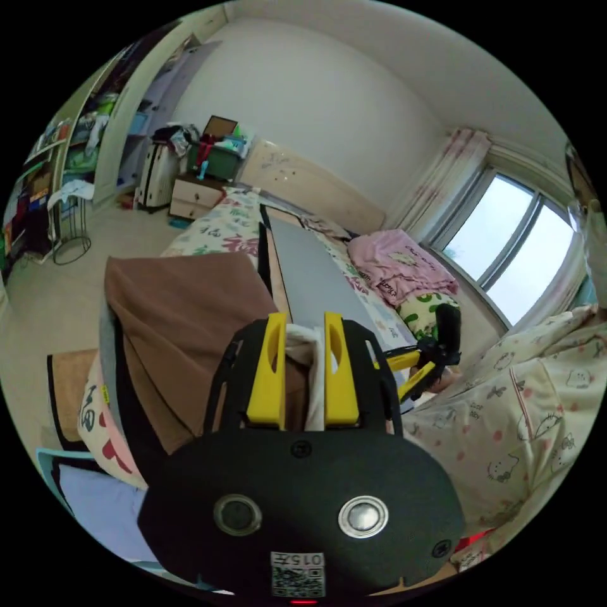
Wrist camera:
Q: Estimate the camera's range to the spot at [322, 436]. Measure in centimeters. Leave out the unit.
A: 4.9
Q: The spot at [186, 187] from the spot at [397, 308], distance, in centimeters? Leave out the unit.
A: 200.9
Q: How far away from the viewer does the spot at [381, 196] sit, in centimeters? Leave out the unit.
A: 205.7
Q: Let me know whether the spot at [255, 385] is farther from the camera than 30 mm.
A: yes
